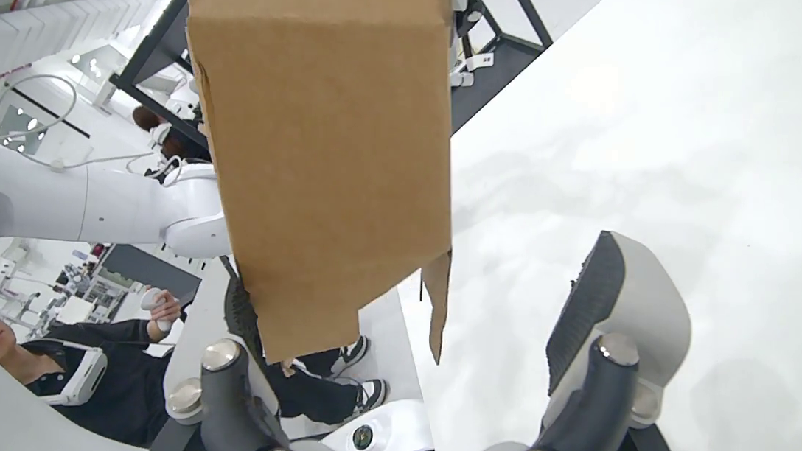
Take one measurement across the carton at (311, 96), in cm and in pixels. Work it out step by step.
Real span ≈ 7.3 cm
Endpoints: (200, 97), (450, 95)
Span in the image = √((450 − 200)² + (97 − 95)²) = 250 px
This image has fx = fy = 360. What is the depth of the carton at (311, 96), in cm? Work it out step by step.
Depth = focal length × real span / span in the image = 360 × 7.3 / 250 = 10.5 cm
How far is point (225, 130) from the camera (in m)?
0.101
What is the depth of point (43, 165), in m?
0.354
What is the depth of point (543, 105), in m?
0.491
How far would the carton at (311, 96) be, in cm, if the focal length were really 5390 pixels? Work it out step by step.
Depth = focal length × real span / span in the image = 5390 × 7.3 / 250 = 157.4 cm
